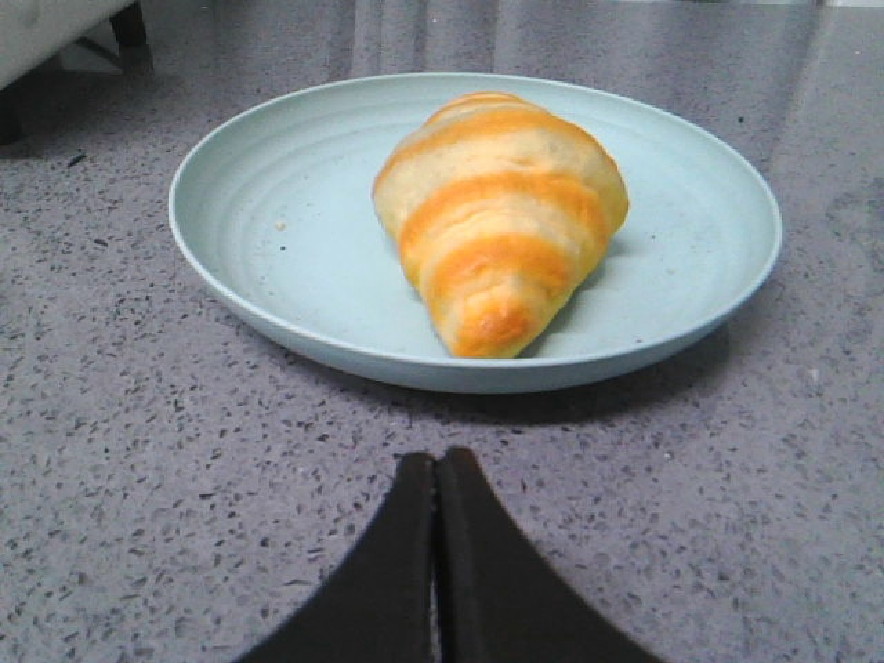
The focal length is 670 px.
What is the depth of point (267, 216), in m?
0.260
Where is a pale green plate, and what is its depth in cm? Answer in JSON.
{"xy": [264, 207], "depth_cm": 26.3}
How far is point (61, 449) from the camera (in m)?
0.175
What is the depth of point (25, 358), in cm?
20.2
